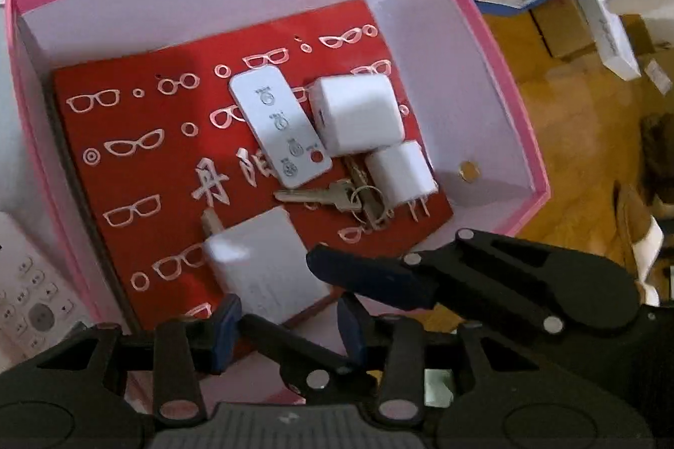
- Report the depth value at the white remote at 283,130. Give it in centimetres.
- 23.5 centimetres
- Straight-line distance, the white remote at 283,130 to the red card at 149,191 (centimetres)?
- 9.2 centimetres
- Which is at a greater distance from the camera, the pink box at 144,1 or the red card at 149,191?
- The red card
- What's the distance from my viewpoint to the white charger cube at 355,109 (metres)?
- 0.244 metres
